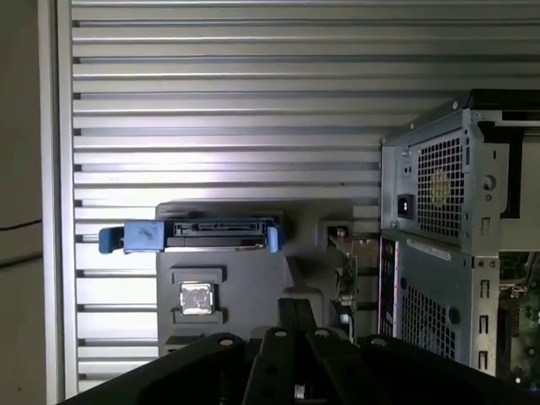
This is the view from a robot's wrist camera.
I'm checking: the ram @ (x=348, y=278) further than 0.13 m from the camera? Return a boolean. True
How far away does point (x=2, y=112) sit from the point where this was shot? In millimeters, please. 1186
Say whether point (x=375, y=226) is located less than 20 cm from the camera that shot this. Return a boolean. False
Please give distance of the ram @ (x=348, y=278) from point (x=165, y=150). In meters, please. 0.236
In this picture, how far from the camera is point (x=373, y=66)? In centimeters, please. 36.7
